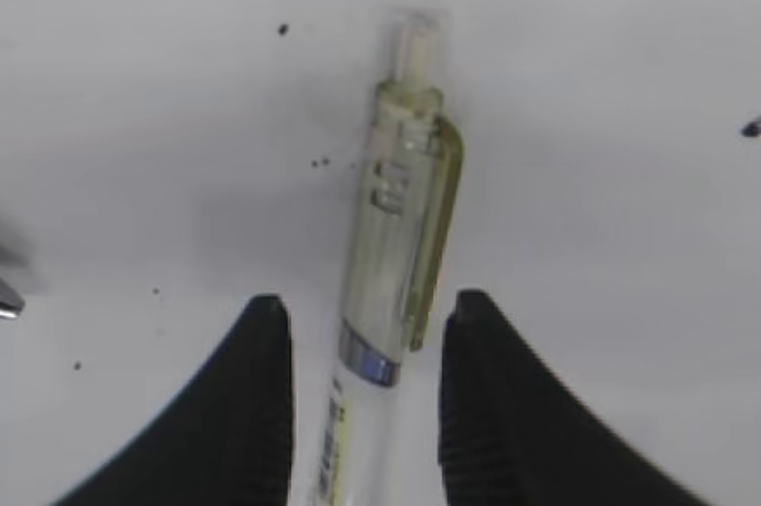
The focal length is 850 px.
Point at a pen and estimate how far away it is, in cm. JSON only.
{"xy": [382, 295], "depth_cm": 14.4}
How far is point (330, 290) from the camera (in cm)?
15.2
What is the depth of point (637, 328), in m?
0.16
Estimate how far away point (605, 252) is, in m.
0.15
